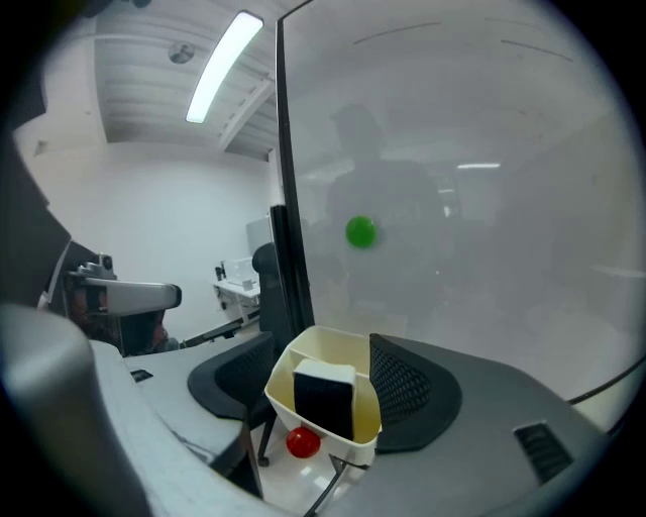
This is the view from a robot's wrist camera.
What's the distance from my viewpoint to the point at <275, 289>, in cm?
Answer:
Its depth is about 92.5 centimetres.
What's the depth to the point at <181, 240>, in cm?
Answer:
Roughly 158.9 centimetres from the viewpoint.
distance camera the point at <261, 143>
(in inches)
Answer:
Around 90.5 inches.
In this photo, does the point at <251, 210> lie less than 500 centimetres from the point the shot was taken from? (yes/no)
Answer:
Yes
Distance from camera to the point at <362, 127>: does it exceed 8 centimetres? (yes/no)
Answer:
Yes
